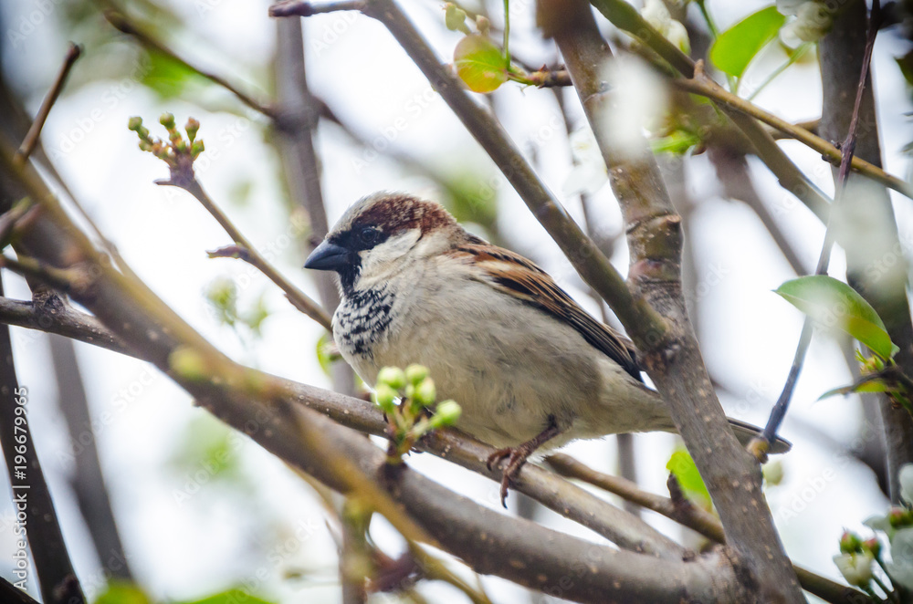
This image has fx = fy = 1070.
> Give me the longest visible dimension of the house sparrow at (484, 331). Tell me briefly.
Best guess, 140 mm.
> How far is the house sparrow at (484, 331) from where the picture was taken? Tell me briefly.
About 289 mm.
